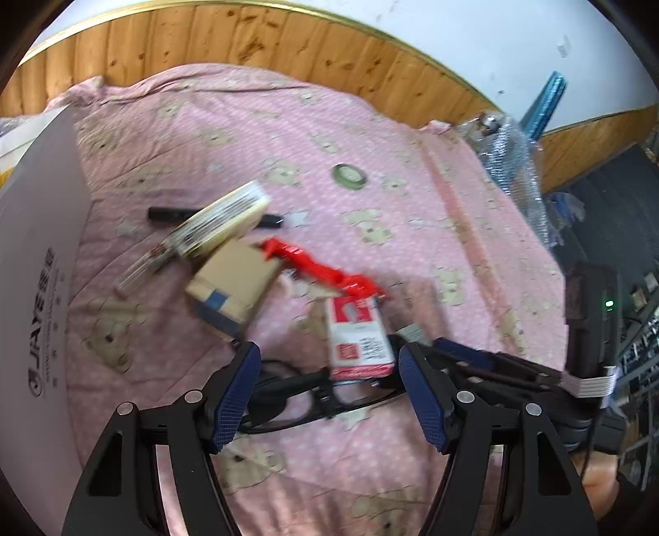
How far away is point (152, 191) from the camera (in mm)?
210

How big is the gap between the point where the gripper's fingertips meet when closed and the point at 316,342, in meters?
0.06

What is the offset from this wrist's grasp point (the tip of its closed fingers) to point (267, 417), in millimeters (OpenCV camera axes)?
(-37, 50, 5)

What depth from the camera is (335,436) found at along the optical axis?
15.4 cm

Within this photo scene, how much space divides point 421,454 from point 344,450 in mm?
70

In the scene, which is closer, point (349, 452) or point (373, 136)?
point (349, 452)

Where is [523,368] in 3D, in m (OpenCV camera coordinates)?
(0.150, 0.069, 0.144)

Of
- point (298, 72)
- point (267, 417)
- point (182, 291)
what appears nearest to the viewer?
point (267, 417)

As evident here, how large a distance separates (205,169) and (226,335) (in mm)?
206

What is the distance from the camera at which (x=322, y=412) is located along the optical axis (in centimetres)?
15.8

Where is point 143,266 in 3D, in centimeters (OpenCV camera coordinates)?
(-15.4, -1.1, 16.8)

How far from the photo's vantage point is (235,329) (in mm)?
144

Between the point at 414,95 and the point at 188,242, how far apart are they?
682mm

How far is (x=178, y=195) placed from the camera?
0.22 meters

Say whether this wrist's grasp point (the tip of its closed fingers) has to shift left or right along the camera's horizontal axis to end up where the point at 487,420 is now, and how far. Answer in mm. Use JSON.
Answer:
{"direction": "right", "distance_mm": 49}

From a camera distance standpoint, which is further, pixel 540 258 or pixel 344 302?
pixel 540 258

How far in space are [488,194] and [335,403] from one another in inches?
23.45

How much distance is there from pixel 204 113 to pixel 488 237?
0.55m

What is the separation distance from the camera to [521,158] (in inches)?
24.87

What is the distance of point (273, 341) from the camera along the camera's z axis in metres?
0.18

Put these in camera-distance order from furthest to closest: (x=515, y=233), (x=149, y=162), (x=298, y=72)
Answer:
(x=515, y=233) → (x=298, y=72) → (x=149, y=162)

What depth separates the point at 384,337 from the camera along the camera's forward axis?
0.17 metres

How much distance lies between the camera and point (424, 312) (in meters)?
0.24

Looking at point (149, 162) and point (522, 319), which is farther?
point (522, 319)

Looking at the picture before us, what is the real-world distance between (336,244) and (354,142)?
0.27m

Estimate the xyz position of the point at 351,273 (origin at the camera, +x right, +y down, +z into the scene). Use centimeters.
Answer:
(2.1, -0.6, 23.8)

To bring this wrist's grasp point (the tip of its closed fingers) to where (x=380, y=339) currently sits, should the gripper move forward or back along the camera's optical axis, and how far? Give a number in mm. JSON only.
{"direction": "forward", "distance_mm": 33}
